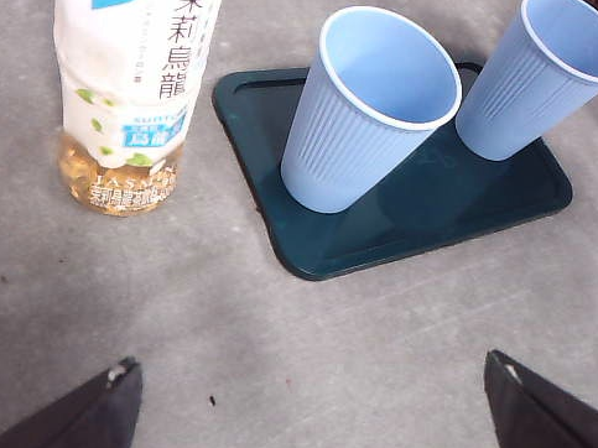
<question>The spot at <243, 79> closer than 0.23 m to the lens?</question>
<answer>no</answer>
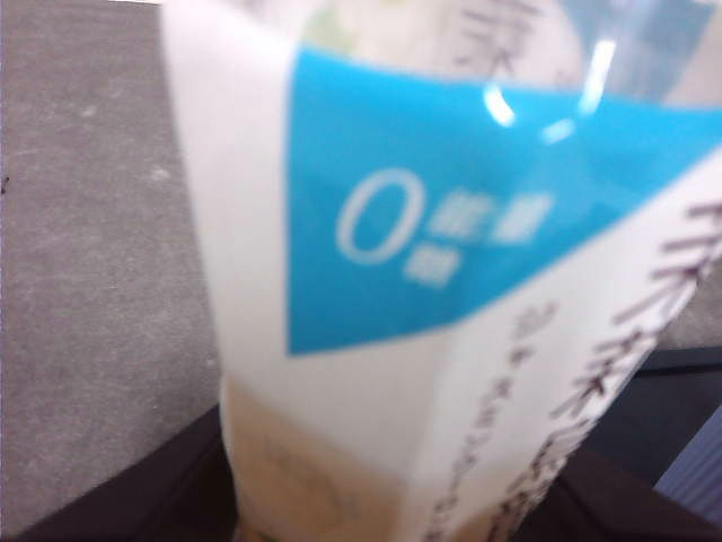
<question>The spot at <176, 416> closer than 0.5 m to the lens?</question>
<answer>yes</answer>
